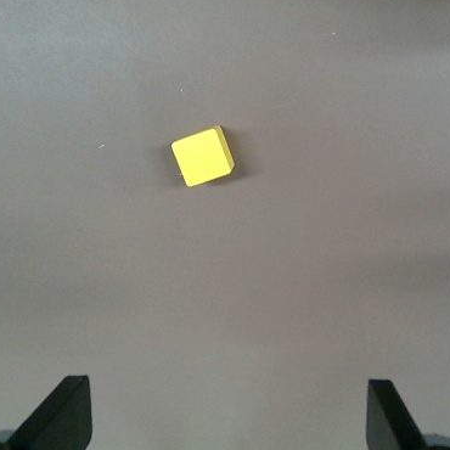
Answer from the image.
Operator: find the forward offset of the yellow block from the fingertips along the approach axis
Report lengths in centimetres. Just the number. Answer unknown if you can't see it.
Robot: 33.8
